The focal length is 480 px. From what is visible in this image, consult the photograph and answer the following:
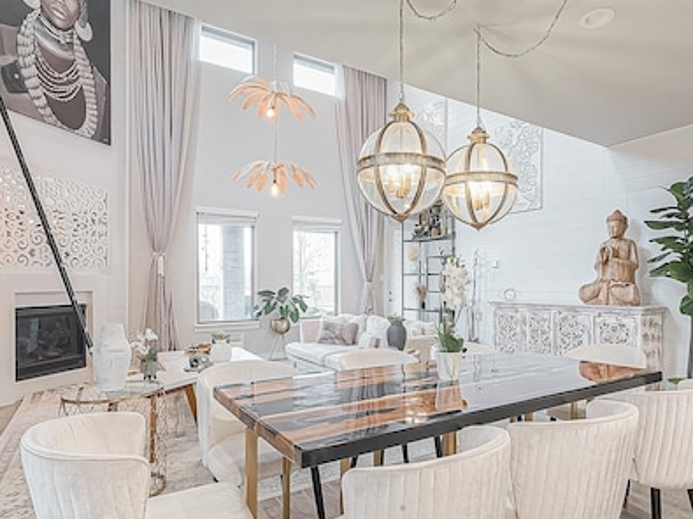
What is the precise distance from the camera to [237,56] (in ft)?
25.4

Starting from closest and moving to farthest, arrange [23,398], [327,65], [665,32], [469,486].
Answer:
[469,486]
[665,32]
[23,398]
[327,65]

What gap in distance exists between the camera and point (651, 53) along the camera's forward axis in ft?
9.31

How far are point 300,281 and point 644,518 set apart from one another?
6.19 metres

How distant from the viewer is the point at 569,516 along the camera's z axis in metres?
1.44

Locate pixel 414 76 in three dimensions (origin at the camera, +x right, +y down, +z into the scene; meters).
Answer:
(0.50, -1.27, 3.40)

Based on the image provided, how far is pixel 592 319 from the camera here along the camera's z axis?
441 cm

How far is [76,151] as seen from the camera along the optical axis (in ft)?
20.0

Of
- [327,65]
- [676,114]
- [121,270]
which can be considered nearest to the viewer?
[676,114]

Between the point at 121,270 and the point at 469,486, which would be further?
the point at 121,270

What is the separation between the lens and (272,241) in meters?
7.66

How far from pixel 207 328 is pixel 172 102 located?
3.10 m

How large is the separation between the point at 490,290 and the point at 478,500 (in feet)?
18.4

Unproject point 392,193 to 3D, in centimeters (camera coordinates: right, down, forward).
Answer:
(24, -32, 236)

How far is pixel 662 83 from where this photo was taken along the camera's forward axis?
3272mm

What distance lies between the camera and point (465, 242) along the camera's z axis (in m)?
6.99

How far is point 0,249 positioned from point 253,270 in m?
2.96

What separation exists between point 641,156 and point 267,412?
15.0 ft

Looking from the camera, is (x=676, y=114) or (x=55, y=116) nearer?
(x=676, y=114)

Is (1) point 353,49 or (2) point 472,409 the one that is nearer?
(2) point 472,409

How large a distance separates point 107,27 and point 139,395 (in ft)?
17.8

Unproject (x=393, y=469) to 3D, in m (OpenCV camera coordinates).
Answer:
(0.11, 0.48, 1.08)

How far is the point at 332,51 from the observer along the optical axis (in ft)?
10.3
